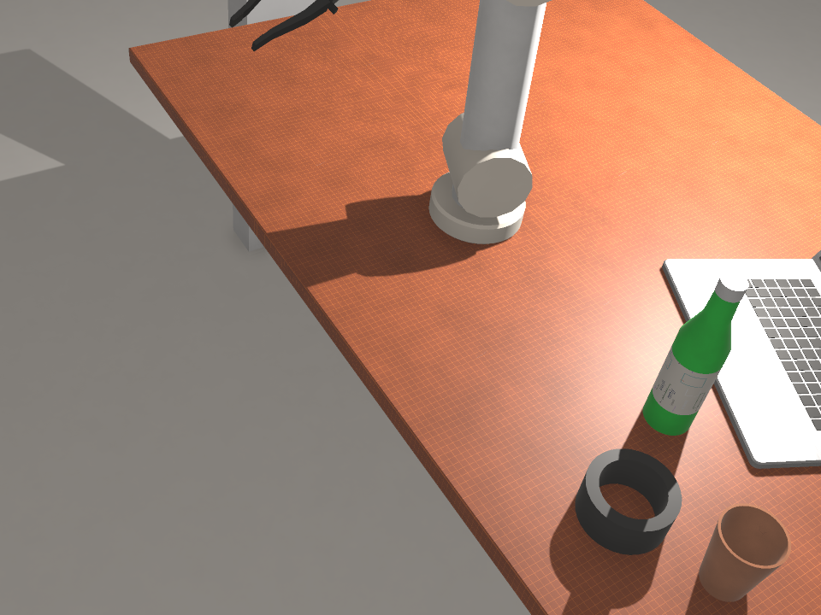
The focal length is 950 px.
Input: The cup near (748, 542) and the bottle near (694, 360): distance?
a) 0.10 m b) 0.41 m c) 0.20 m d) 0.05 m
Output: c)
Input: How do the cup near (748, 542) and point (115, 284) compare, which is closer to the camera?
a) the cup near (748, 542) b) point (115, 284)
Output: a)
Input: Which is farther from the spot the photo was taken from, the bottle near (694, 360) or point (288, 83)?
a) the bottle near (694, 360) b) point (288, 83)
Output: b)
Input: How far does the camera sit from point (789, 266)?
a) 0.89 m b) 1.37 m
Output: b)
Input: Which of point (440, 212) and point (577, 417) is the camera farther from?
a) point (440, 212) b) point (577, 417)
Output: a)
